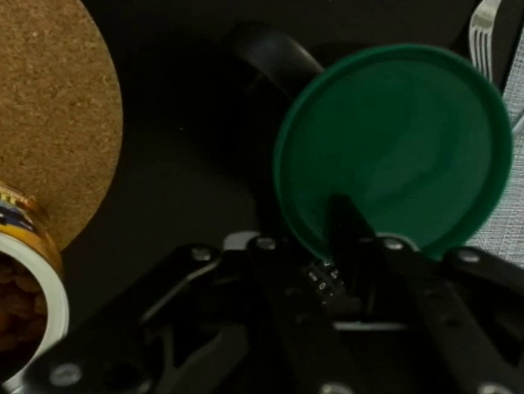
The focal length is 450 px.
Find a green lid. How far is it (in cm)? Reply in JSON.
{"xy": [396, 139], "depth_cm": 16.9}
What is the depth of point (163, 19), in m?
0.232
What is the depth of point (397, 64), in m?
0.158
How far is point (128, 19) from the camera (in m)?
0.225
